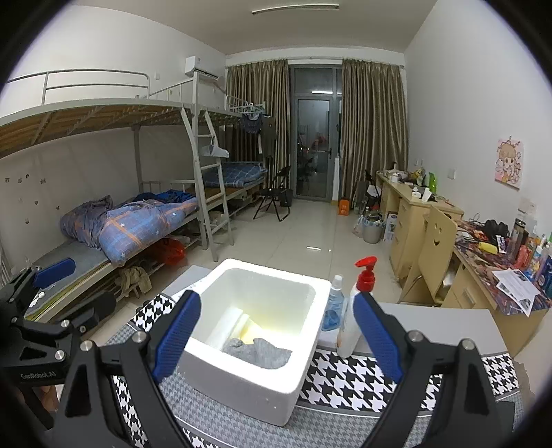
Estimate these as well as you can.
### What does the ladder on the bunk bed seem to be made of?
Painted metal

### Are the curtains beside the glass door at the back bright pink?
No, those curtains are a brownish olive colour.

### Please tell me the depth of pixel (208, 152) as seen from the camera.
About 190.2 cm.

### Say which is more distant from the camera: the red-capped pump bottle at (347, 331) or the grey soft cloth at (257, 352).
The farther one is the red-capped pump bottle.

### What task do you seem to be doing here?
I seem to be handling laundry, with a cloth in a white tub and bottles standing beside it.

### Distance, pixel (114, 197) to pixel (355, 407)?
Approximately 262.0 cm.

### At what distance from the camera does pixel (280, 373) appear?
Looks like 16.2 cm.

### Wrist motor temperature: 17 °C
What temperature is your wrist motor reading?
17 °C

